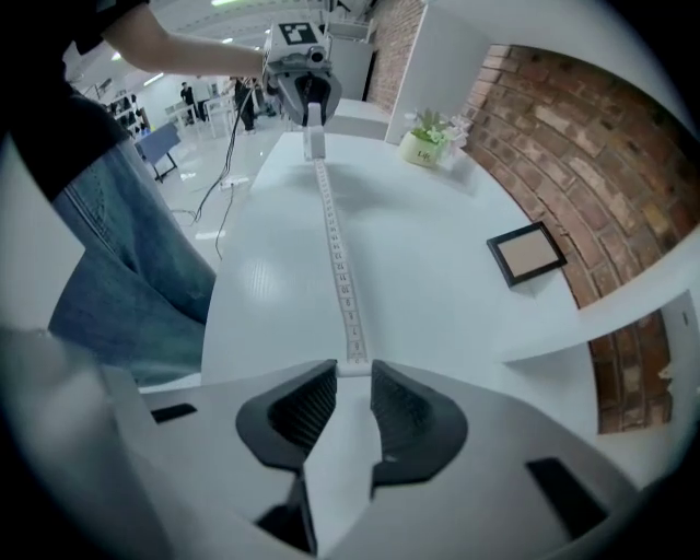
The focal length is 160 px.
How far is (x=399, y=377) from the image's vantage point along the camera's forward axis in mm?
82

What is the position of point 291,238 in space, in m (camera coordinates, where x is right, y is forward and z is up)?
(-0.087, 0.221, 0.057)

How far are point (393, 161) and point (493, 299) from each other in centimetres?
43.5

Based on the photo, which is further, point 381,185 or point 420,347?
point 381,185

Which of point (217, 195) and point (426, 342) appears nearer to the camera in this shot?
point (426, 342)

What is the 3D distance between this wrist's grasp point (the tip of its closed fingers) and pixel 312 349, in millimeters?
66

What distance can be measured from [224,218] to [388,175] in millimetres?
1675

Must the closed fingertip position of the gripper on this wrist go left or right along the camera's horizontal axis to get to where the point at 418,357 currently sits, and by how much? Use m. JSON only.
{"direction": "right", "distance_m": 0.082}

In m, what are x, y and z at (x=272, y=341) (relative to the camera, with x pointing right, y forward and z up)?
(-0.083, 0.156, -0.066)

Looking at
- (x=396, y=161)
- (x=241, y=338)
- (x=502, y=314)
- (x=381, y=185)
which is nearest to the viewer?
(x=241, y=338)

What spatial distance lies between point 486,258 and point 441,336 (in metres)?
0.21

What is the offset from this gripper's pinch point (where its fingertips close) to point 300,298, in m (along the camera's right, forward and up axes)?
(-0.054, 0.077, 0.031)

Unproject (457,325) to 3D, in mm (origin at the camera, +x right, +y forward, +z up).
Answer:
(142, 197, -63)

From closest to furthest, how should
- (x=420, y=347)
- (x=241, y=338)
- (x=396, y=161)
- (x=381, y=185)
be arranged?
(x=241, y=338), (x=420, y=347), (x=381, y=185), (x=396, y=161)

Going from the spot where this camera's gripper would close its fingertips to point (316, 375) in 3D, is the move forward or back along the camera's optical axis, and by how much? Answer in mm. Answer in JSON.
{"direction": "back", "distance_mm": 24}

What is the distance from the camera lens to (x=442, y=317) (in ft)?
0.66

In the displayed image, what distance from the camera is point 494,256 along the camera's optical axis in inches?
10.93

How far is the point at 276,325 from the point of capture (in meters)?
0.16

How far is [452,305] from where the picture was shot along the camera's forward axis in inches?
8.29

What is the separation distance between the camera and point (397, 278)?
21.8 cm

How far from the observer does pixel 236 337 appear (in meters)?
0.15

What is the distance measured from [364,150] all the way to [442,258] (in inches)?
16.08

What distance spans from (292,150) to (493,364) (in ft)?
2.03

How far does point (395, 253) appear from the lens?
0.24 meters

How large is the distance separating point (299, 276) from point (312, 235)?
68 mm

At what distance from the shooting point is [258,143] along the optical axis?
1606 millimetres

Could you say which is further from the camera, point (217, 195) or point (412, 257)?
point (217, 195)
